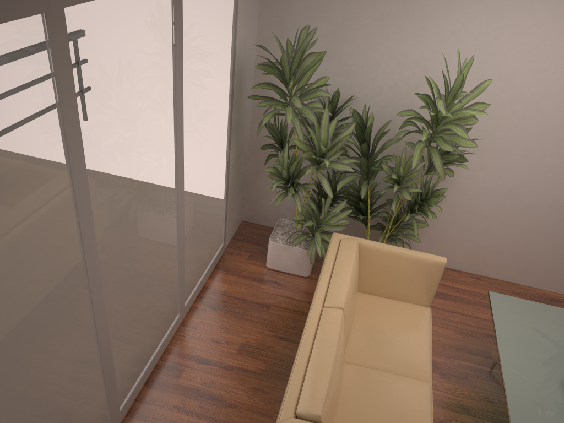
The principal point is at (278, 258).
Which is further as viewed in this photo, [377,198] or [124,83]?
[377,198]

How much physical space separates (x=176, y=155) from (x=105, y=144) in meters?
0.84

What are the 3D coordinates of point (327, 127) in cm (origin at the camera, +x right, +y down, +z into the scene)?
(35, -94, 348)

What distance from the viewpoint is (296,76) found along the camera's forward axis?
350 centimetres

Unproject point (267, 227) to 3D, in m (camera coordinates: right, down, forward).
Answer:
(-0.12, -0.33, 5.10)

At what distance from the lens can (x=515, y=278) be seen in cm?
475

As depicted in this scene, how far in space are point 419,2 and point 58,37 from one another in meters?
2.92

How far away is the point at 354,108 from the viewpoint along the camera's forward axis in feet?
13.8

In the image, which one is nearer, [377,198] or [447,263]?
[377,198]

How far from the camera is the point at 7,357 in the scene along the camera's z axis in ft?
5.97

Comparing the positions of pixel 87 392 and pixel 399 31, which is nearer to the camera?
pixel 87 392

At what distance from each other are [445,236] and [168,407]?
9.85 ft

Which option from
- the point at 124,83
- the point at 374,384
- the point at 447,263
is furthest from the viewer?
the point at 447,263

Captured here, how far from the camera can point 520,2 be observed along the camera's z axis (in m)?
3.49

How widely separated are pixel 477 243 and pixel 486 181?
65 cm

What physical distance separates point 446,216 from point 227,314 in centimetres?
225

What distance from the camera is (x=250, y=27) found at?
3.85m

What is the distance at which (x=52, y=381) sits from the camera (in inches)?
85.5

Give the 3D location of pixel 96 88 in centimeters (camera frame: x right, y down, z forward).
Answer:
(-74, -69, 198)

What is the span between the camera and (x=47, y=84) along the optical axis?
169 cm

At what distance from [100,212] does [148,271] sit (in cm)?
77

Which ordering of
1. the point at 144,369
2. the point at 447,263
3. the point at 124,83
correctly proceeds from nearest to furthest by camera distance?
the point at 124,83, the point at 144,369, the point at 447,263

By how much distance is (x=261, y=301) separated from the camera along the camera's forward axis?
4.16m
